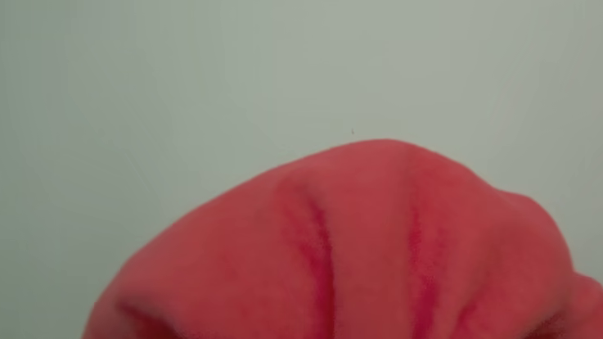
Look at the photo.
- viewer distance to point (133,196): 734 mm
- viewer distance to point (235,74): 656 mm
- depth at point (474,134): 587 mm
- point (58,135) camera range: 743 mm
- range to point (218,29): 648 mm
- point (110,187) depth value: 740 mm
- point (348,80)–point (110,187) distance: 443 mm
